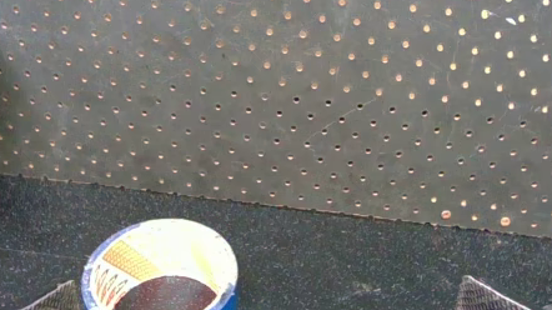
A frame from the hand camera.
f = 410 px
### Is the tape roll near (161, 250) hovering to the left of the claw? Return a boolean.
True

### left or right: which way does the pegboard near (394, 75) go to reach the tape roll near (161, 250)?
left

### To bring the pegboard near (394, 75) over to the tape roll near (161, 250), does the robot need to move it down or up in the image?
down

